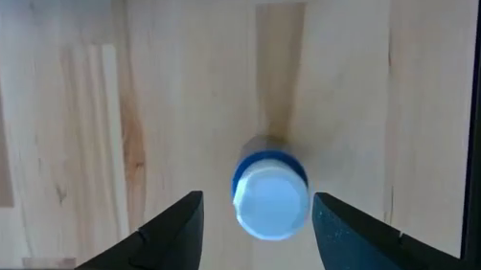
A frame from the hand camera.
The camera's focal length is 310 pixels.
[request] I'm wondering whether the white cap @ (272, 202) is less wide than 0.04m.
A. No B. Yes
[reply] B
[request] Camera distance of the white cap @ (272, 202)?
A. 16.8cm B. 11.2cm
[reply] B
